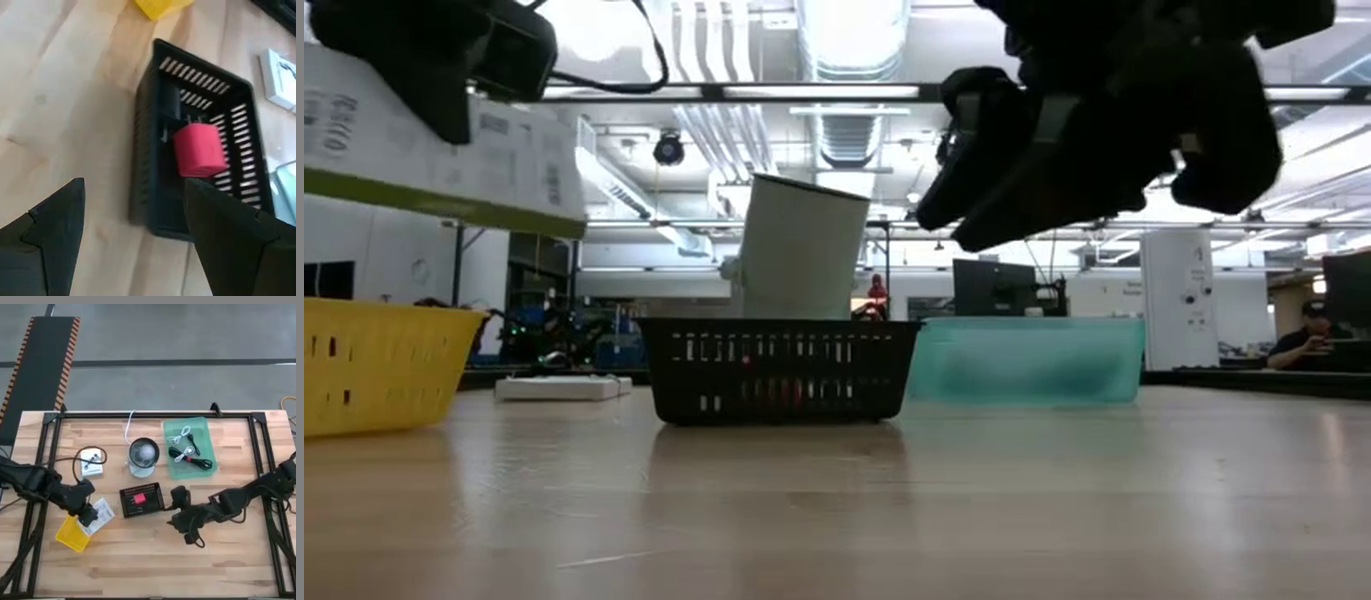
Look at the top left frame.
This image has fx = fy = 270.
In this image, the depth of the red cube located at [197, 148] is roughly 22.2 centimetres.
